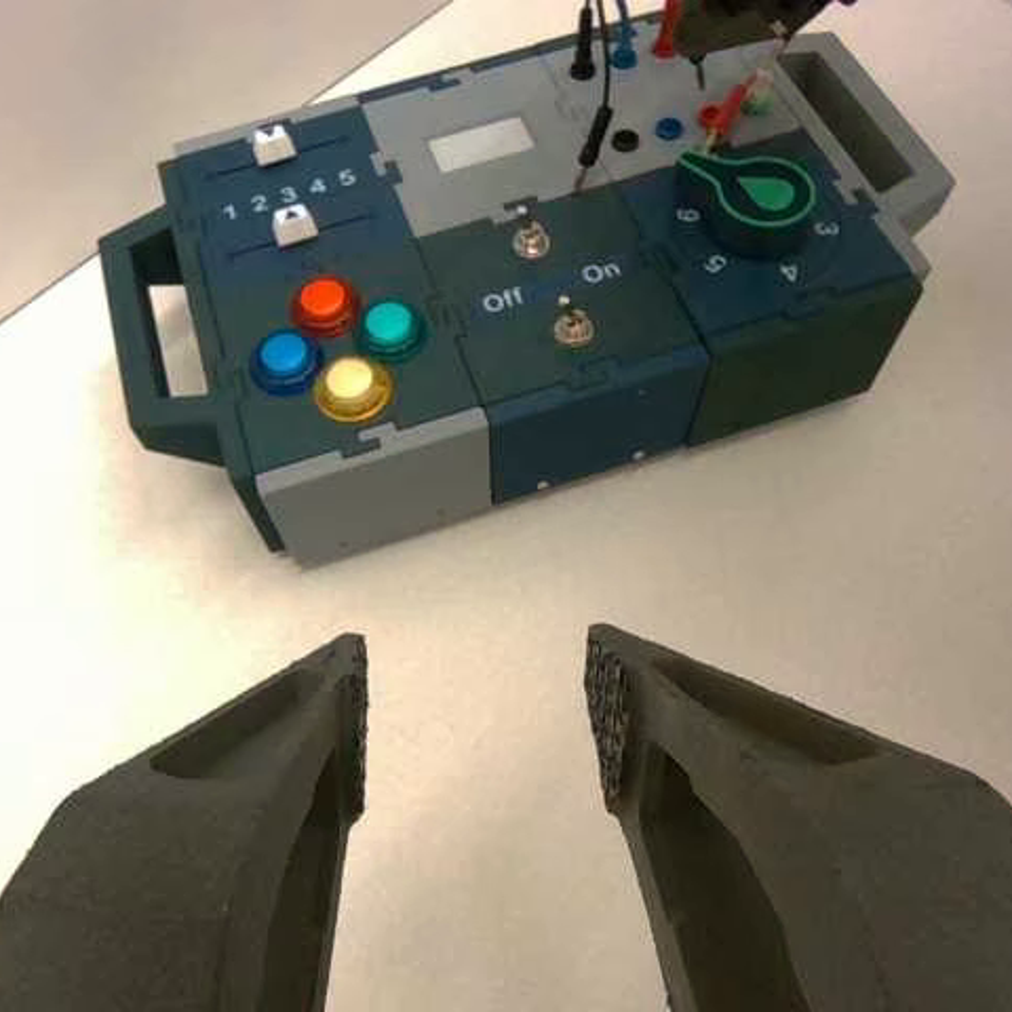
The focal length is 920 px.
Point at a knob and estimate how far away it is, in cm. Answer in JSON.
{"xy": [751, 195], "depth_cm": 39.6}
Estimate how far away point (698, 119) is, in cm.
44.5
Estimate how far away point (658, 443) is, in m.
0.436
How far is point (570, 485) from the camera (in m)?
0.459
